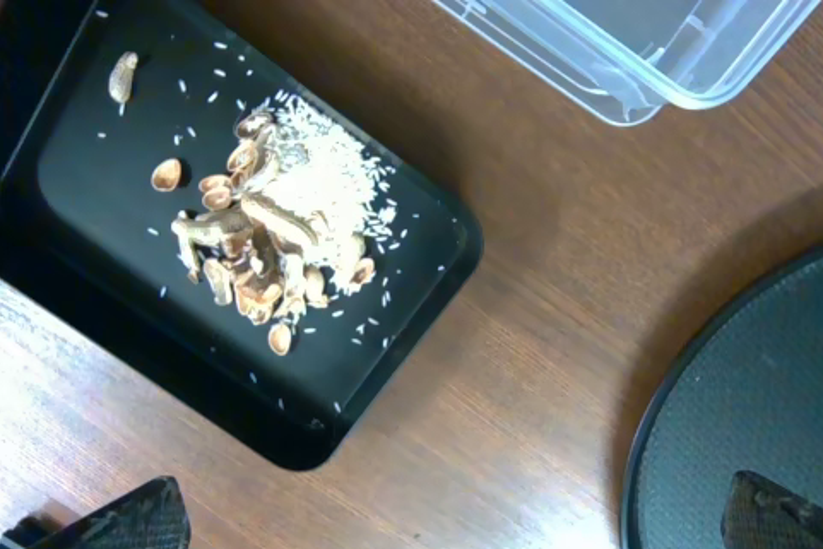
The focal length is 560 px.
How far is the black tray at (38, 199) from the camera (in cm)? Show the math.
Physical span ≈ 18.8 cm
Edge pixels: (100, 343), (283, 72)
Apparent span = √((283 − 100)² + (343 − 72)²) = 327 px
Depth = focal length × physical span / apparent span = 560 × 18.8 / 327 = 32.2 cm
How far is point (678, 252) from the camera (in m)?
0.33
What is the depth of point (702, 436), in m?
0.35
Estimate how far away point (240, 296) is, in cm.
33.9
